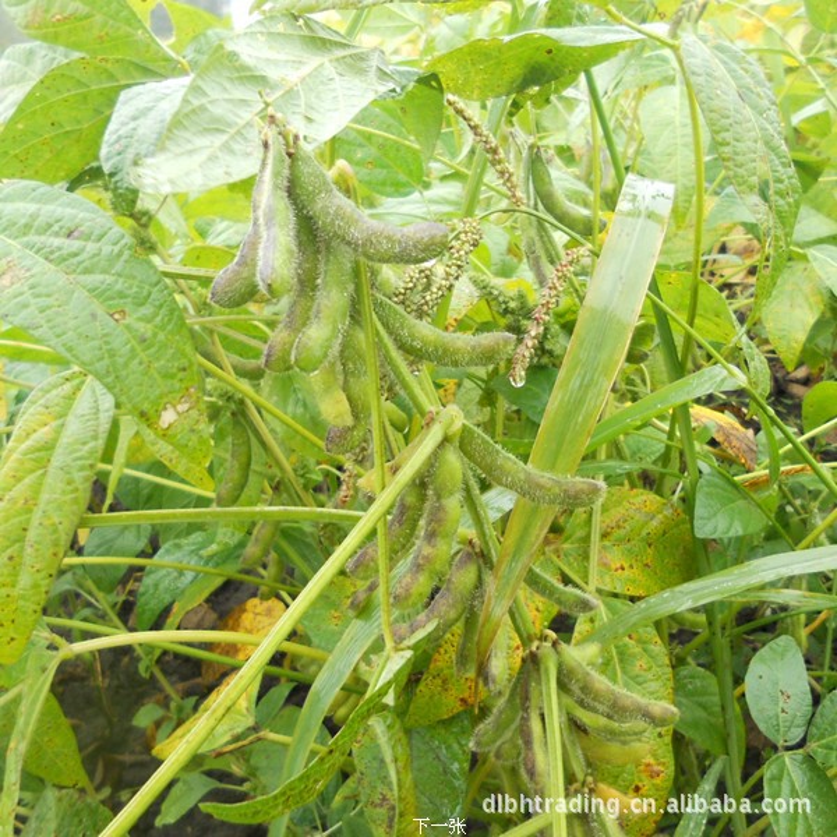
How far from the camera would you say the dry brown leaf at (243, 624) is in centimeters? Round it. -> 53
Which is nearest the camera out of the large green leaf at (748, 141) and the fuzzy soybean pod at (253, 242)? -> fuzzy soybean pod
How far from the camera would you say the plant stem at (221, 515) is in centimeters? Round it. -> 41
